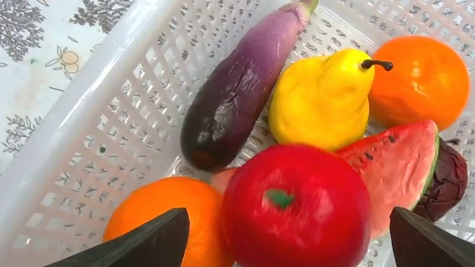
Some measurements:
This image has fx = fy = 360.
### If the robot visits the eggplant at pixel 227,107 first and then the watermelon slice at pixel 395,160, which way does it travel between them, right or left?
Right.

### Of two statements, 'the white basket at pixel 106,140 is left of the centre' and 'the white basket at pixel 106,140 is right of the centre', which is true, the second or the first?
The first.

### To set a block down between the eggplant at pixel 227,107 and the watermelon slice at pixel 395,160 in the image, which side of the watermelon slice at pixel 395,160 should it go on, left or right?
Left.

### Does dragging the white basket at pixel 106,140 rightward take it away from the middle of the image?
No.

